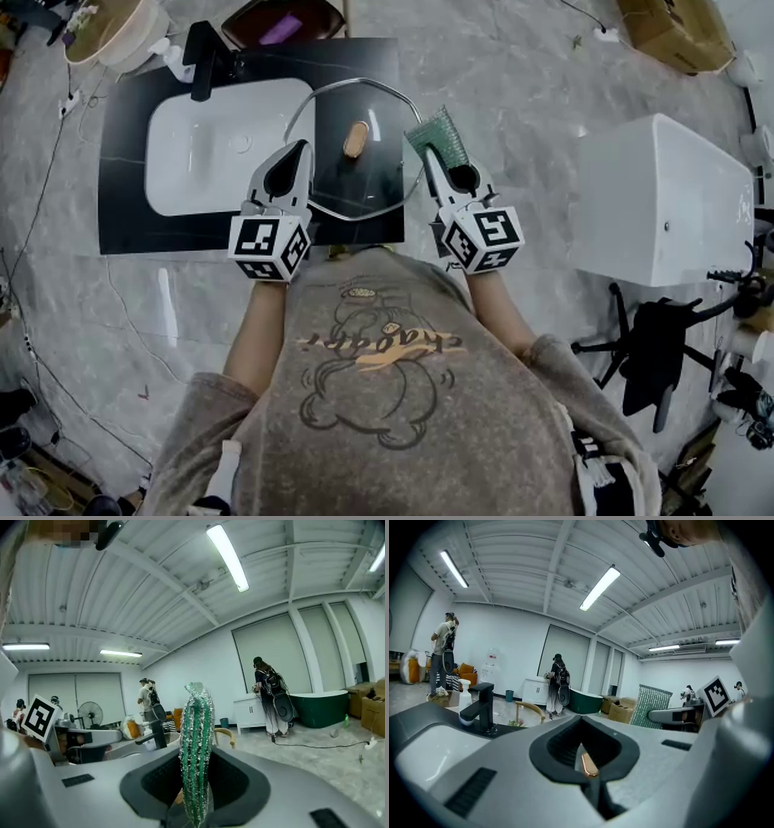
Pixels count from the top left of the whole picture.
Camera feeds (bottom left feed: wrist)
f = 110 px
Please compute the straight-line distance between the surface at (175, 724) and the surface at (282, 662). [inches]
Approx. 127.2 inches.
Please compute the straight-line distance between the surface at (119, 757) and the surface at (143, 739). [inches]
Approx. 12.2 inches.
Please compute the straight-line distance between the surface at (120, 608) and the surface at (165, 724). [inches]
Approx. 123.3 inches.
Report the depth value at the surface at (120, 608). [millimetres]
Approx. 1847 millimetres.
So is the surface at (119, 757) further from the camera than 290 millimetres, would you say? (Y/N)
Y.
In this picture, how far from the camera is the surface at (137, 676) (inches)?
Approx. 185.6 inches.
